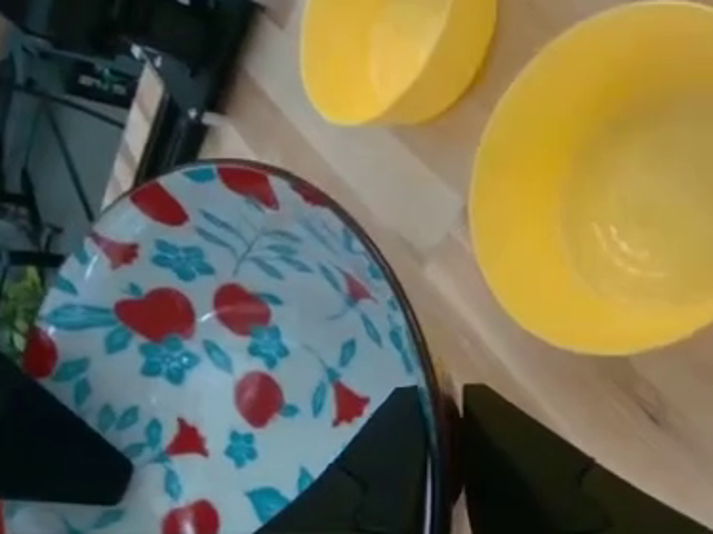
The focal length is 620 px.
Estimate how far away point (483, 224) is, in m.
0.251
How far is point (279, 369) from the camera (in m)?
0.147
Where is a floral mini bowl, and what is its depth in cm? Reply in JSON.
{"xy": [227, 342], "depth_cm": 15.0}
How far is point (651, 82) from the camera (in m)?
0.236
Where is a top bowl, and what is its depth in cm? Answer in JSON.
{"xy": [643, 157], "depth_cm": 24.3}
